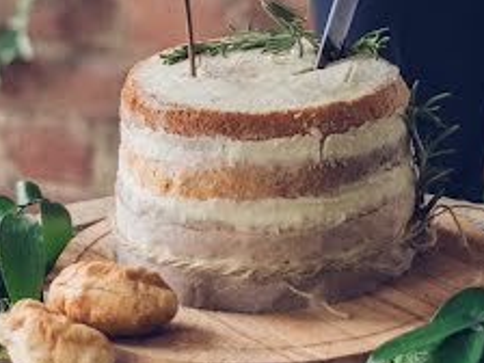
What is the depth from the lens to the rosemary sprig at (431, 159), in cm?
113.2
